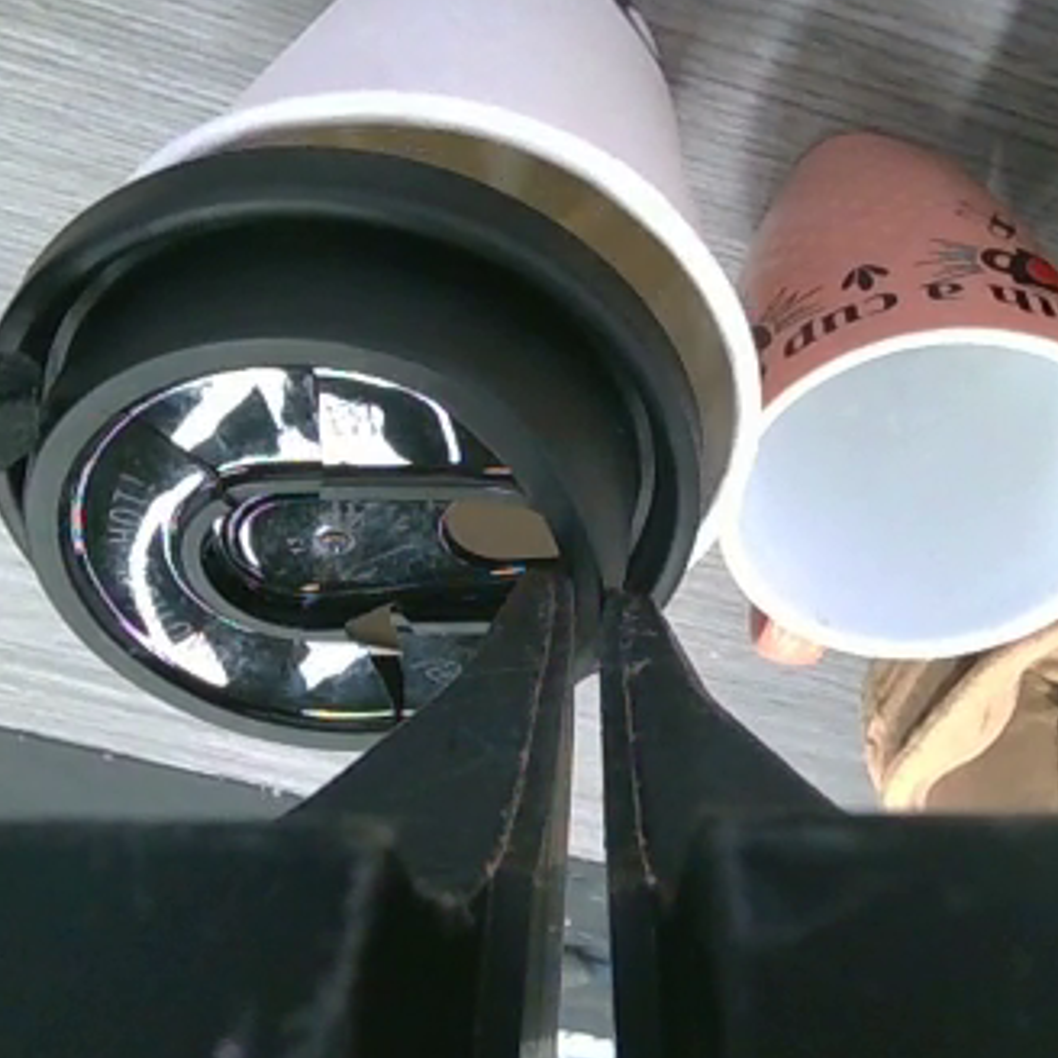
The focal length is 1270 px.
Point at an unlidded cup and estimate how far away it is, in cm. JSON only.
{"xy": [959, 466], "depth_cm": 23.1}
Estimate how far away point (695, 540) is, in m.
0.160
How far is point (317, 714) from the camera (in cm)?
16.6
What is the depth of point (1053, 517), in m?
0.215
